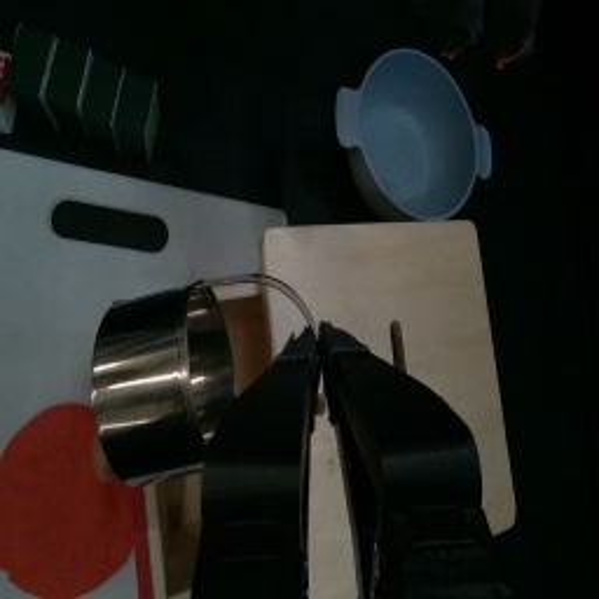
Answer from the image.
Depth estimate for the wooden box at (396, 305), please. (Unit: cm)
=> 21.2 centimeters
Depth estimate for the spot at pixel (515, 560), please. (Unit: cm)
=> 35.4 centimeters
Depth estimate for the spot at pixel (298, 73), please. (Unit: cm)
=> 34.0 centimeters
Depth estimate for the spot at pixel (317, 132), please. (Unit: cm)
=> 33.7 centimeters
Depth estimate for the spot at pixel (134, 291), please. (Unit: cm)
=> 27.4 centimeters
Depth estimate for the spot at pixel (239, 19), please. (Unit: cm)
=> 33.0 centimeters
